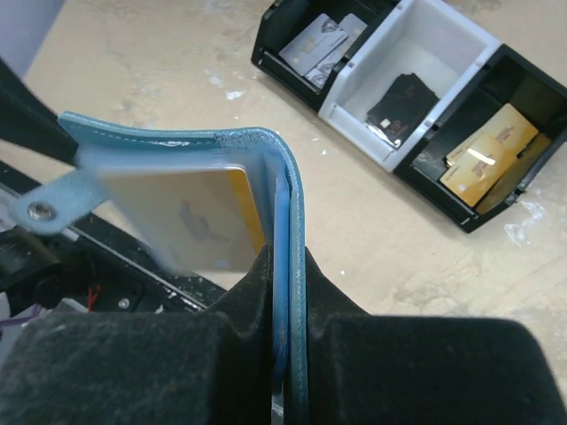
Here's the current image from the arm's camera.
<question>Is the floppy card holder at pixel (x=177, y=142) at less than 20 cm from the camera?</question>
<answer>Yes</answer>
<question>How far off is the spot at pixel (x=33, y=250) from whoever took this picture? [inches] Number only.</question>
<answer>15.3</answer>
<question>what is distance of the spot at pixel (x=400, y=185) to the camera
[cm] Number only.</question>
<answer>46.4</answer>
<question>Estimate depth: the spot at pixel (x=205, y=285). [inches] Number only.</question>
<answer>19.1</answer>
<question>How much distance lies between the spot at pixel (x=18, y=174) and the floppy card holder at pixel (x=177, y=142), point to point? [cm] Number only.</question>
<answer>57.0</answer>
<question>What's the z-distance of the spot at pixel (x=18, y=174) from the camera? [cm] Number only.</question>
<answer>53.3</answer>
